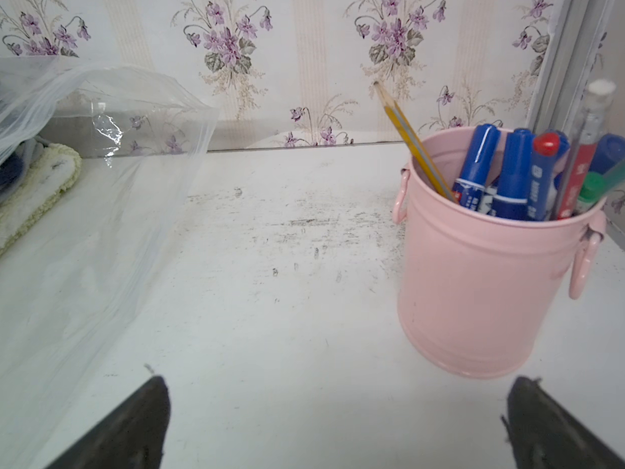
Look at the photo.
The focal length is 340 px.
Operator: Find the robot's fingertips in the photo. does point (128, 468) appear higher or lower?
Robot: lower
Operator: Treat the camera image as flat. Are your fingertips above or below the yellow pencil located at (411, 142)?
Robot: below
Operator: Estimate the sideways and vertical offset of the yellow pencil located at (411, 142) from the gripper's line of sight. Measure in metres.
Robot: 0.044 to the right, 0.031 up
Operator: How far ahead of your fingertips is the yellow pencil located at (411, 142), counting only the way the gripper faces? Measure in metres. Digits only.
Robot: 0.120
